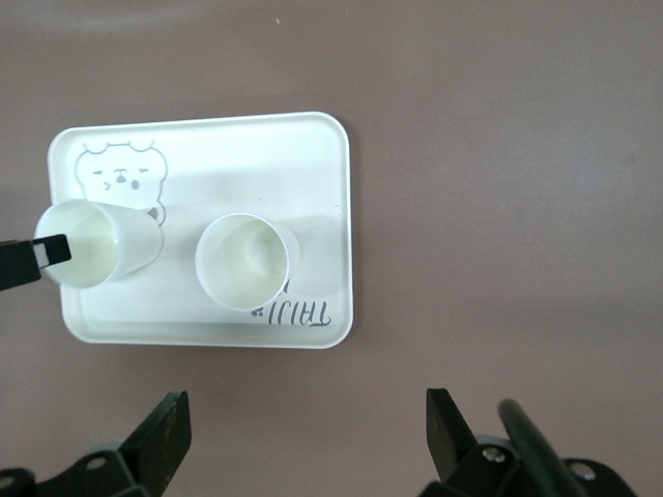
**In standard image coordinates, is the x value of the cup greater than half the image width?**
No

**Poking the cup so it moves away from the image's vertical centre line: left or right side?**
Right

